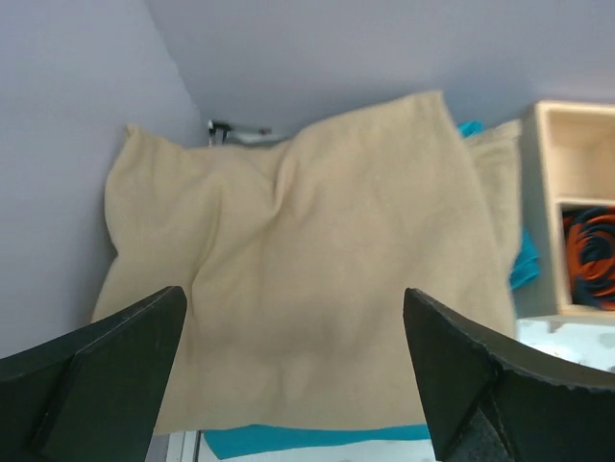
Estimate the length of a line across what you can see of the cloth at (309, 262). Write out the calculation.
Physical size ~ 24.3 cm
Edge pixels: (111, 267), (513, 258)
Apparent size = sqrt((513 - 111)**2 + (267 - 258)**2) = 402 px
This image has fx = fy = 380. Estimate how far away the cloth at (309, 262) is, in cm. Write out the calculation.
Depth = focal length * physical size / apparent size = 380 * 24.3 / 402 = 23.0 cm
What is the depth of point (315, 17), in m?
0.224
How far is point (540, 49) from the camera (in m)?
0.237
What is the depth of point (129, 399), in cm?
10.2
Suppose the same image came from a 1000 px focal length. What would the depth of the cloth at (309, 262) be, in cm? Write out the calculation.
Depth = focal length * physical size / apparent size = 1000 * 24.3 / 402 = 60.4 cm
